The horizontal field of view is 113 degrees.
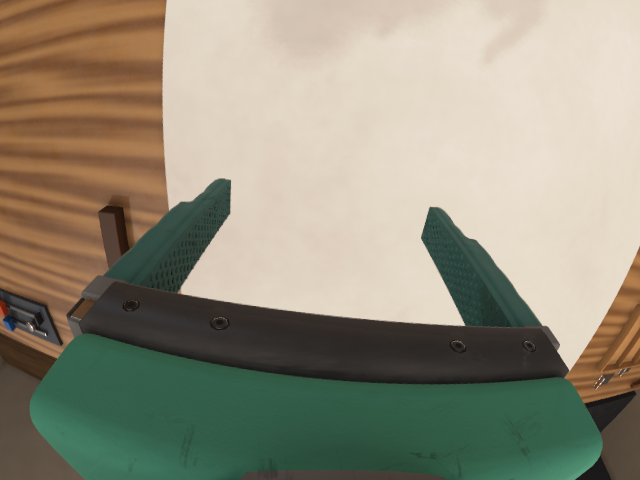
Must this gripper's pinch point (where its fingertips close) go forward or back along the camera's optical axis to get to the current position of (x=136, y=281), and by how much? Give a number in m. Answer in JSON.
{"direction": "back", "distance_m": 0.111}

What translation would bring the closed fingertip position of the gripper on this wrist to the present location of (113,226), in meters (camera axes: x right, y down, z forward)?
(-0.327, -0.001, 0.227)

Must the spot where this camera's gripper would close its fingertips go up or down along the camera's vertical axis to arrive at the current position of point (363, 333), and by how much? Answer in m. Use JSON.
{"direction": "down", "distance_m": 0.042}

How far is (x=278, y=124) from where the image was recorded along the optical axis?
386 millimetres

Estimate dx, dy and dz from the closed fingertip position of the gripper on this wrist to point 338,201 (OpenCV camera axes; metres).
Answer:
(0.019, -0.032, 0.225)

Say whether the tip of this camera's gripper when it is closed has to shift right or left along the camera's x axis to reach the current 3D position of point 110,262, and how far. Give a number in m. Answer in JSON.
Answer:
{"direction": "left", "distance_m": 0.357}

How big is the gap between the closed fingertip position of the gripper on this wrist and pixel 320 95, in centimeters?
22.5

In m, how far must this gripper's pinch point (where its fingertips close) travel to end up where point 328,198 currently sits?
0.226

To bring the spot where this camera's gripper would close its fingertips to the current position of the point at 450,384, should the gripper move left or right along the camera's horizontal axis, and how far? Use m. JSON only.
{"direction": "right", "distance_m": 0.023}

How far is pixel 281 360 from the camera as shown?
0.065 m

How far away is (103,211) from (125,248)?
75mm

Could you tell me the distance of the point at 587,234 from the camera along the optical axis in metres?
0.441

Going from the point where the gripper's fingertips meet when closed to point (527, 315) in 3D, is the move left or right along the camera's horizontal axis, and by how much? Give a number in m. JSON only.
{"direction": "right", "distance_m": 0.074}

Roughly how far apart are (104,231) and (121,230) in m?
0.030

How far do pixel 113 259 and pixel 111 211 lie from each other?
3.36 inches

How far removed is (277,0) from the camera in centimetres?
31.3

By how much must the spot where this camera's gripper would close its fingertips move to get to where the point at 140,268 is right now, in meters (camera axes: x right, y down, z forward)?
(-0.069, 0.030, -0.106)

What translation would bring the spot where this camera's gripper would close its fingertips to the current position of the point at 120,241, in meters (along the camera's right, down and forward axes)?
(-0.325, 0.022, 0.245)

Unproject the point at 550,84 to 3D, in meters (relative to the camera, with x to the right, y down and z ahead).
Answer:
(0.323, -0.218, 0.338)

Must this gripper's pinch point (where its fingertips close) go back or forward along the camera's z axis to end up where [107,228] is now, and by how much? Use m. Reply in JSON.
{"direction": "forward", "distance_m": 0.229}
